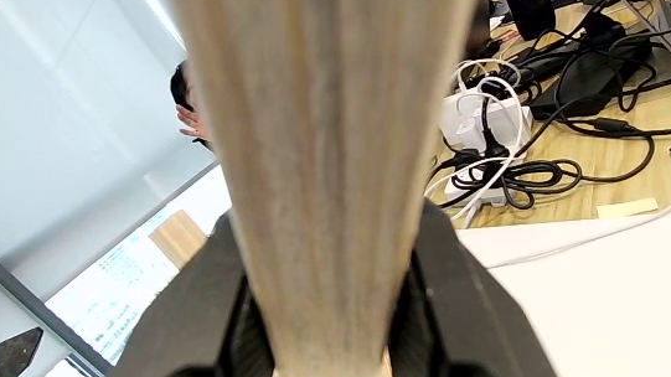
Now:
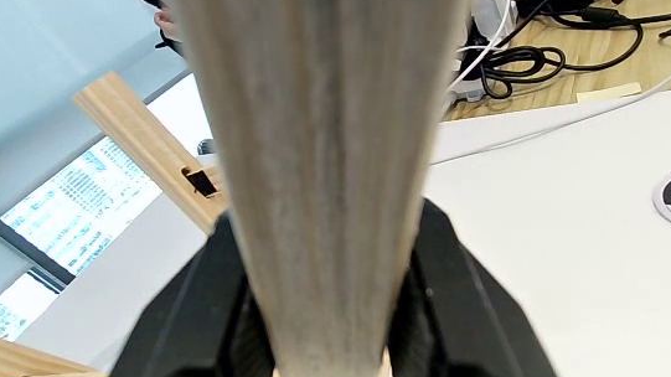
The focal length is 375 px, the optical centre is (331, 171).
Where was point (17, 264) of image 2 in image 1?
[57, 351]
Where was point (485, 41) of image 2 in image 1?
[504, 150]
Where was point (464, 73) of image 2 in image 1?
[488, 185]
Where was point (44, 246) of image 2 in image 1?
[82, 330]
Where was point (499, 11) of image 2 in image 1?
[514, 123]
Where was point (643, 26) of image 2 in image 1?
[653, 138]
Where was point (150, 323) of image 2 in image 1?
on the gripper
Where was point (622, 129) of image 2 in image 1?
[643, 250]
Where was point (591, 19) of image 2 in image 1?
[602, 128]
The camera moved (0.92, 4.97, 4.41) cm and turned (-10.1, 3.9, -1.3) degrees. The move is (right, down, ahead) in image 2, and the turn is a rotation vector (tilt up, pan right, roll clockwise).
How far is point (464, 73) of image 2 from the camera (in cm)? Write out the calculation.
Same point in image 1: (488, 185)
Lens distortion: small
Without the rotation = (488, 185) rotated by (10.1, -3.9, 1.3) degrees = (460, 122)
Parallax in y = 122 - 73 = 49 px
Pixels from centre = 122 - 171 = -49 px
Depth = (focal length * move down - pixels from centre * move ahead) / parallax = (375 * 4.97 - (-49) * 4.41) / 49 = (1863.75 - (-216.09)) / 49 = 2079.84 / 49 = 42.4 cm
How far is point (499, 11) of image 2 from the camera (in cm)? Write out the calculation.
Same point in image 1: (514, 123)
Lens distortion: small
Without the rotation = (514, 123) rotated by (10.1, -3.9, 1.3) degrees = (491, 60)
Parallax in y = 60 - 11 = 49 px
Pixels from centre = 60 - 171 = -111 px
Depth = (focal length * move down - pixels from centre * move ahead) / parallax = (375 * 4.97 - (-111) * 4.41) / 49 = (1863.75 - (-489.51)) / 49 = 2353.26 / 49 = 48.0 cm
